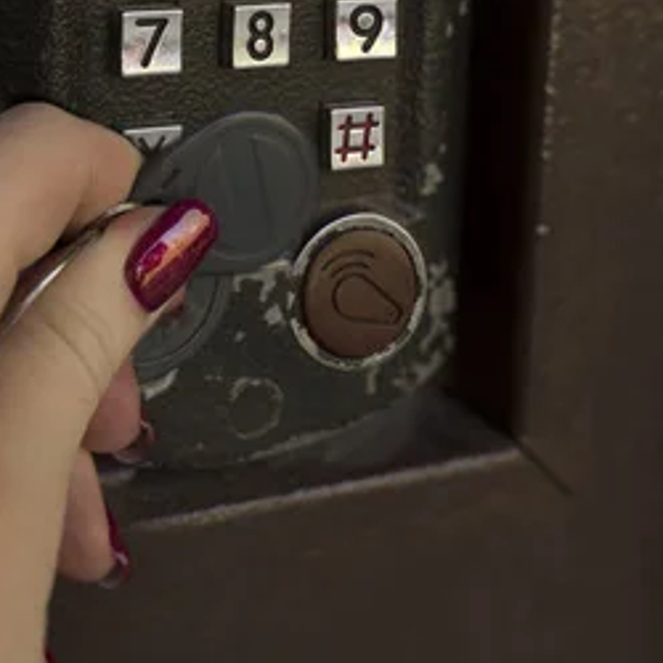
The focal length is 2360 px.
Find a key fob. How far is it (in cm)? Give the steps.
Position in the image: (242, 186)
Opposite edges: (155, 155), (314, 213)
Size in pixels = sqrt((314 - 155)^2 + (213 - 155)^2) = 169 px
True size: about 3.3 cm
Depth = focal length * true size / size in pixels = 2360 * 3.3 / 169 = 46.1 cm
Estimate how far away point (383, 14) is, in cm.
46.6
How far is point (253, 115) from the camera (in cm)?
45.6
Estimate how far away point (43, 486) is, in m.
0.394
